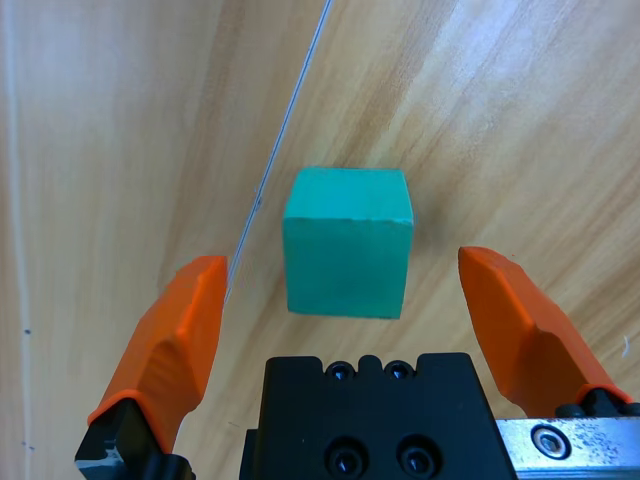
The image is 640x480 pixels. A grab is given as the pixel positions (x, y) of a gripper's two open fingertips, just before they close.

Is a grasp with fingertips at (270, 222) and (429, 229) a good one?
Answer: Yes

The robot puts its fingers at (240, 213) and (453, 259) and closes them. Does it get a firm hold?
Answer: Yes

